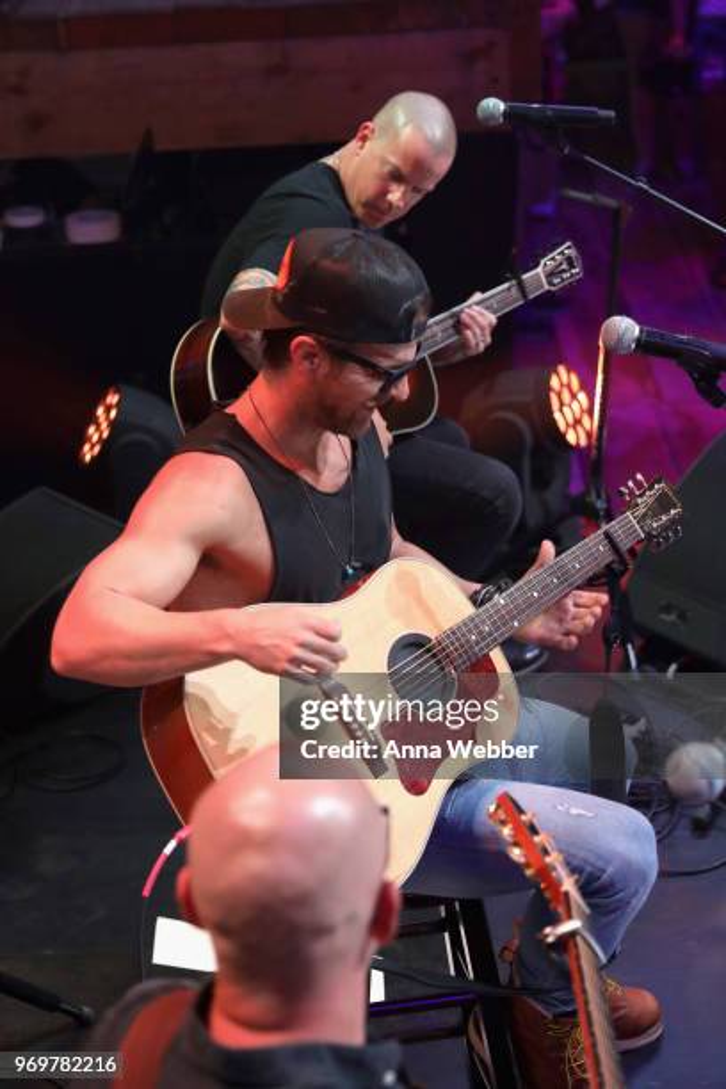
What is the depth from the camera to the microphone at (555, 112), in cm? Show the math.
Edge pixels: (475, 111), (616, 113)
True size parallel to the image plane ≈ 35.7 cm
Size in pixels = √((616 − 475)² + (113 − 111)²) = 141 px
Focal length ≈ 1560 px
Distance = focal length × true size ÷ size in pixels = 1560 × 35.7 ÷ 141 = 395.0 cm
